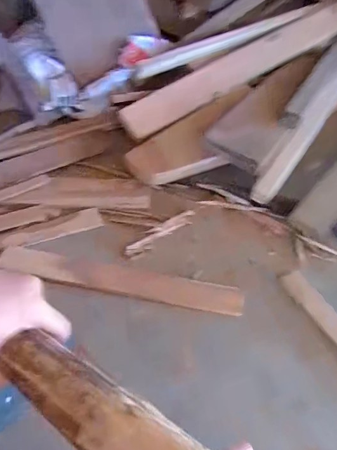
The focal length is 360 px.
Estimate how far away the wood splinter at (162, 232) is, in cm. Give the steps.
Endpoints: (125, 256), (194, 211)
Actual size ≈ 15.7 cm
Apparent size = sqrt((194 - 125)^2 + (256 - 211)^2) = 82 px
Depth = focal length * actual size / apparent size = 360 * 15.7 / 82 = 68.9 cm
